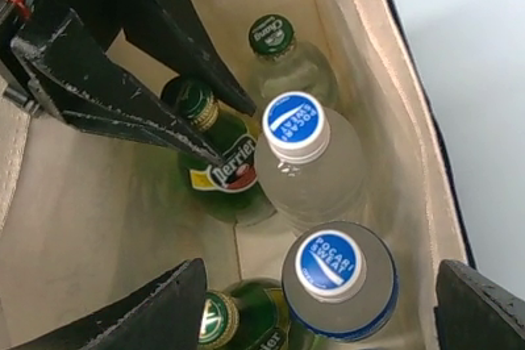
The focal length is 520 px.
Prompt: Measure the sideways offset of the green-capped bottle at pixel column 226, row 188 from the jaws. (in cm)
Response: Should be 6.1cm to the left.

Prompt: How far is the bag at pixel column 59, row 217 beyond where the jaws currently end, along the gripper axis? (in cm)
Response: Looks like 6.4cm.

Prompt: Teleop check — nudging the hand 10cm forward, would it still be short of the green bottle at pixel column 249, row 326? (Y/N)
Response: N

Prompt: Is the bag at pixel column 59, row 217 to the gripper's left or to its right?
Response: Left.

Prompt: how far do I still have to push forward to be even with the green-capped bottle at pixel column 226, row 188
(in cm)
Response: 13.9cm forward.

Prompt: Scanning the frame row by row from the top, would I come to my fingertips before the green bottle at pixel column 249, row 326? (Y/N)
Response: Y.

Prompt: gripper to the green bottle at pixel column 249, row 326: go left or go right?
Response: Hmm, left.

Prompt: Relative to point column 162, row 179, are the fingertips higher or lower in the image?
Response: The fingertips are lower in the image.

